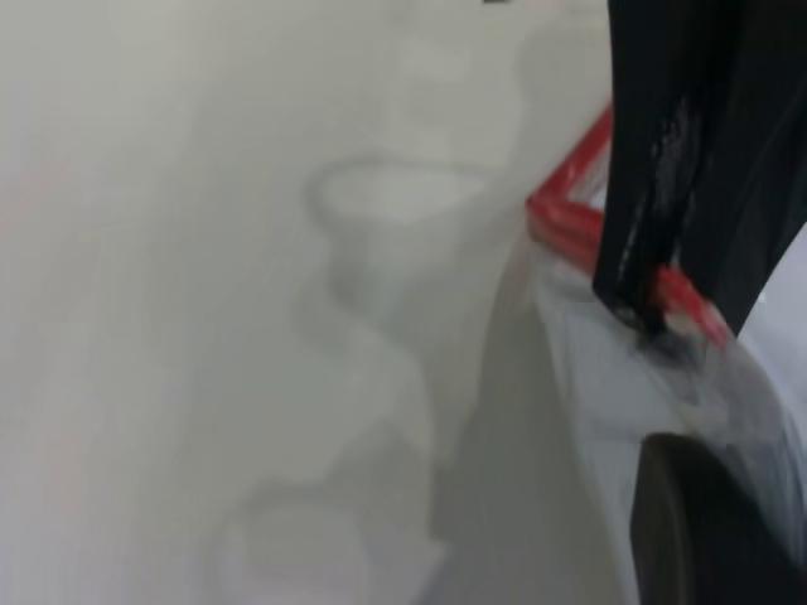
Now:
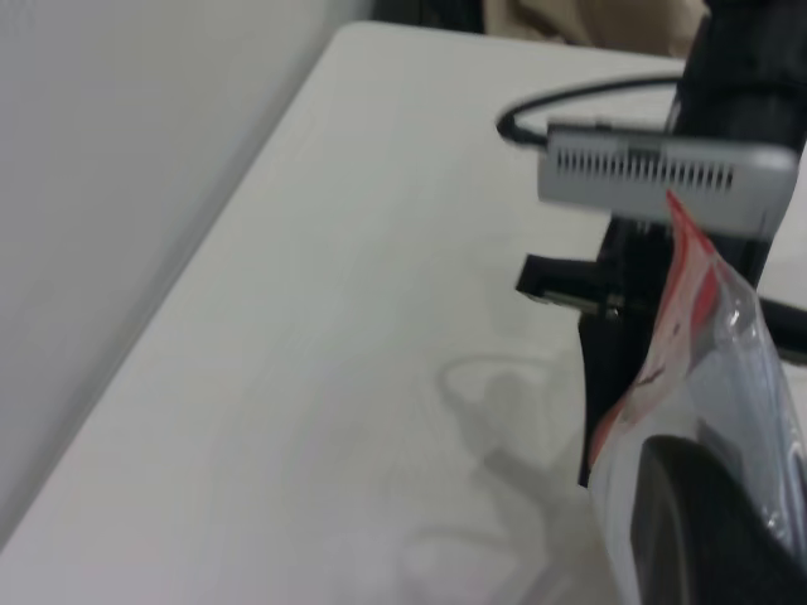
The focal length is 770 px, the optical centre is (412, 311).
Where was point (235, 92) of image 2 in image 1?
out of view
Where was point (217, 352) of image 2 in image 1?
[6, 95]
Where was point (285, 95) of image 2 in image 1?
out of view
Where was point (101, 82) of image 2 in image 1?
out of view
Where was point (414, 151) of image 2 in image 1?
out of view
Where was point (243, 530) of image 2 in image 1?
[41, 327]
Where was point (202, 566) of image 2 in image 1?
out of view
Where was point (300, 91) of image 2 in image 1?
out of view
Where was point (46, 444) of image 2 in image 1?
out of view
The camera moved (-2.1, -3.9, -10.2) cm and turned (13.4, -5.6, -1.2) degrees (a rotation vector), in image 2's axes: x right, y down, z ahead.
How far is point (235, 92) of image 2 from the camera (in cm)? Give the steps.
In image 1: out of view, so can't triangulate
Depth by eye ≈ 59.6 cm
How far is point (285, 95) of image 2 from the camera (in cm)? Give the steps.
In image 1: out of view, so can't triangulate
Depth by eye ≈ 67.7 cm
